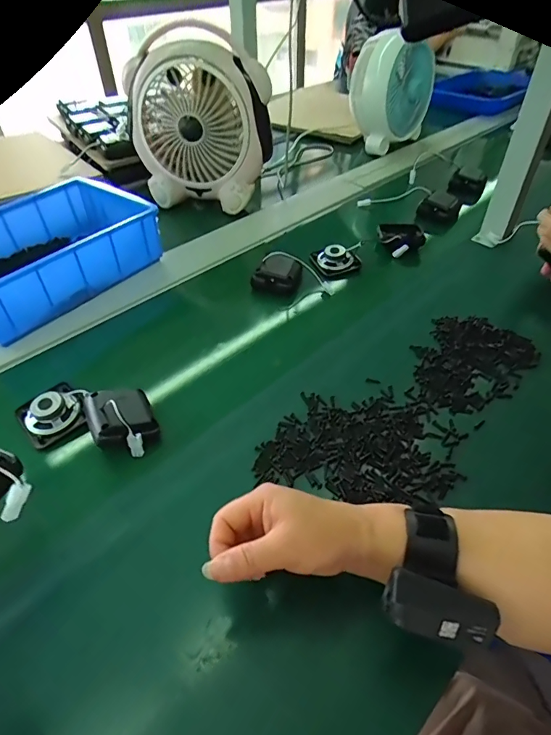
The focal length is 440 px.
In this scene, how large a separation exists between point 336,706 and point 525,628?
0.532 feet

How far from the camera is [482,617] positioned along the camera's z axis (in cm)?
28.1

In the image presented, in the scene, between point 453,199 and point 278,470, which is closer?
point 278,470

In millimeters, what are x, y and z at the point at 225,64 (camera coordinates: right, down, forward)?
(-79, -476, 697)

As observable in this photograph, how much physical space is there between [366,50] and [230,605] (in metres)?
1.126

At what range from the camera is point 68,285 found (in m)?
0.604

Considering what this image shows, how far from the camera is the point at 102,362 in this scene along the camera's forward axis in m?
1.075

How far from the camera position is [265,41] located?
7.417 ft

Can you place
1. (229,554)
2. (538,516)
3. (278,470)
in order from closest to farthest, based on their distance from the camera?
(229,554)
(538,516)
(278,470)

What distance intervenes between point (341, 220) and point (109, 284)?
0.734 m

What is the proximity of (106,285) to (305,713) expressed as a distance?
1.858ft

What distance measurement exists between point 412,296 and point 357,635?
57.8 centimetres

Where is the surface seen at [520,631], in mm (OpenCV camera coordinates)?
(167, 181, 304)

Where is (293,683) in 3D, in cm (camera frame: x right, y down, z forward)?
(1.5, 25.8, 36.3)

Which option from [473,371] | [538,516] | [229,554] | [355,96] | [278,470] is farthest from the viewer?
[355,96]

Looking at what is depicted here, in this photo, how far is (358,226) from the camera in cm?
119.8

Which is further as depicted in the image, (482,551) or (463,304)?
(463,304)

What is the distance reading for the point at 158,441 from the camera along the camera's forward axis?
479mm

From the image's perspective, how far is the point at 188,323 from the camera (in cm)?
107.9

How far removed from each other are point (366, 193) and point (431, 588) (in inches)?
32.19

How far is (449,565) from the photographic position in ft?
1.011

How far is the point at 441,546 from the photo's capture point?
0.309m

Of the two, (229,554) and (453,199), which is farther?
(453,199)
